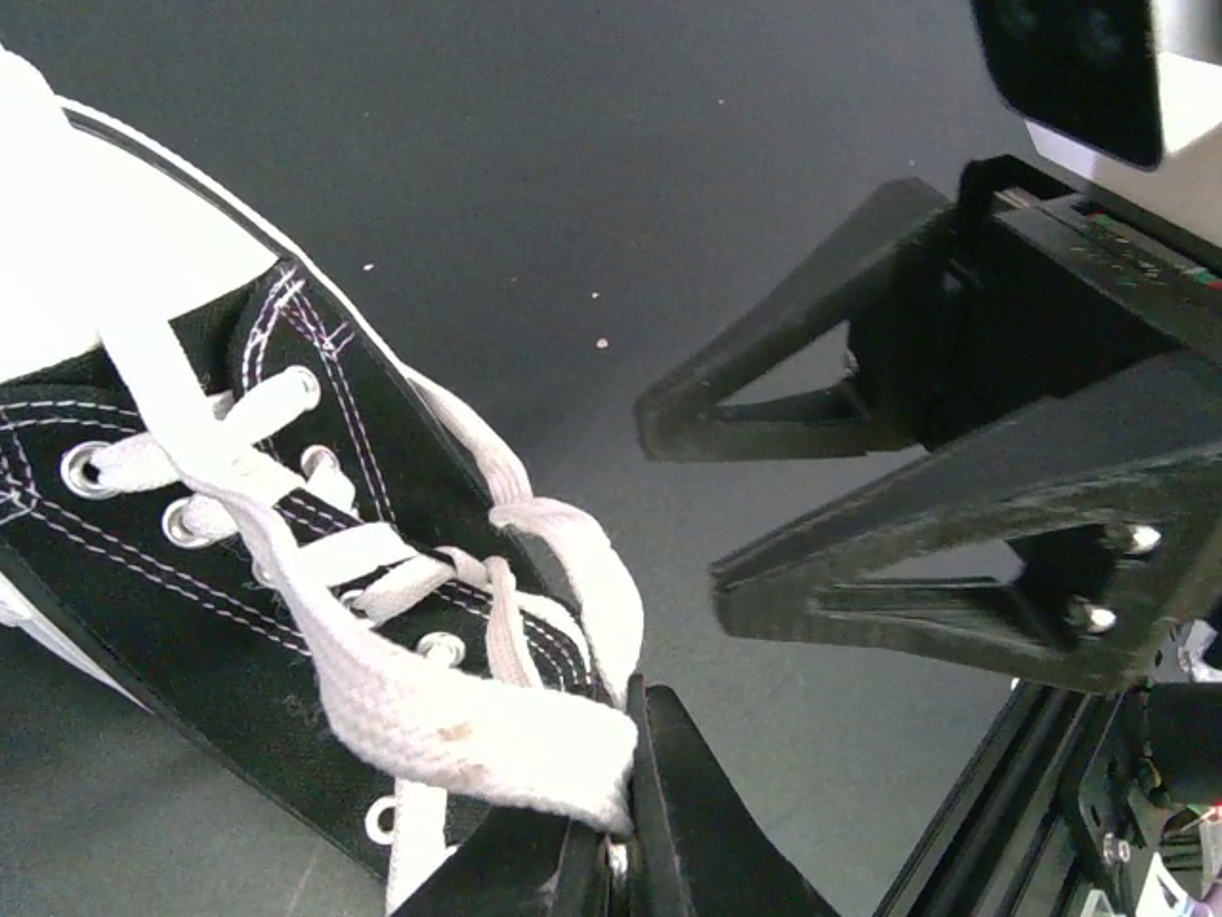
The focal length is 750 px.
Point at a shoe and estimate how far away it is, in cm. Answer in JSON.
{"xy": [226, 554], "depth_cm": 13.3}
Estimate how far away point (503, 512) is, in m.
0.17
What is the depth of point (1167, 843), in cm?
38.6
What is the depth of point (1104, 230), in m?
0.14
